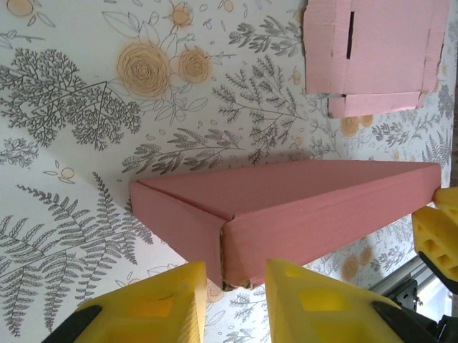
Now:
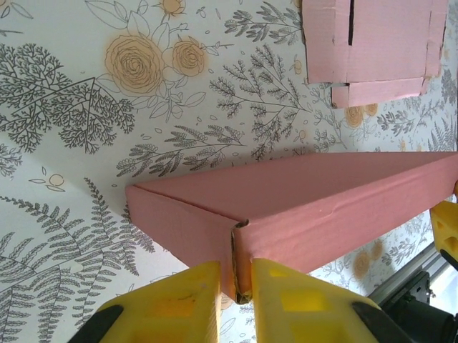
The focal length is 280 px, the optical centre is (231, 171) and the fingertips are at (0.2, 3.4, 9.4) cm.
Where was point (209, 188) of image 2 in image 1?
[204, 187]
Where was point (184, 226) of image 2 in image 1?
[180, 220]
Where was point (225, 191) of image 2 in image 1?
[218, 191]
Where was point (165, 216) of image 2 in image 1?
[164, 211]
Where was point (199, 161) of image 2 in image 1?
[198, 162]
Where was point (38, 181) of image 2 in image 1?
[51, 173]
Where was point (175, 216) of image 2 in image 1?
[173, 210]
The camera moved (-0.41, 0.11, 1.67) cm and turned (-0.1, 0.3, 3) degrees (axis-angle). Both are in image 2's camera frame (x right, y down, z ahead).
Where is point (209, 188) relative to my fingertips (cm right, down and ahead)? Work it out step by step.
Same point in image 1: (204, 187)
Lens distortion: small
With the camera's turn undone = (204, 187) rotated by (0.1, -0.3, -3) degrees = (203, 188)
Shift in x = 203 - 209 = -6 px, too small to triangulate
Estimated depth ≈ 15.1 cm
Right of the camera = (x - centre x) * depth / focal length = (209 - 231) * 15.1 / 280 = -1.2 cm
Down from the camera = (y - centre y) * depth / focal length = (188 - 171) * 15.1 / 280 = 0.9 cm
From the fingertips = (right, down, depth) - fingertips = (-1.2, 0.9, 15.1) - (0.2, 3.4, 9.4) = (-1.4, -2.5, 5.7) cm
Would closing now pinch that exact spot? no
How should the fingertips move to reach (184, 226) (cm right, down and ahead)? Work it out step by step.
Same point in image 1: (180, 220)
Lens distortion: small
With the camera's turn undone = (180, 220) rotated by (0.1, -0.3, -3) degrees = (181, 222)
Shift in y = 222 - 226 = -4 px, too small to triangulate
Estimated depth ≈ 12.0 cm
Right of the camera = (x - centre x) * depth / focal length = (184 - 231) * 12.0 / 280 = -2.0 cm
Down from the camera = (y - centre y) * depth / focal length = (226 - 171) * 12.0 / 280 = 2.4 cm
From the fingertips = (right, down, depth) - fingertips = (-2.0, 2.4, 12.0) - (0.2, 3.4, 9.4) = (-2.2, -1.0, 2.6) cm
Would closing now pinch that exact spot? no
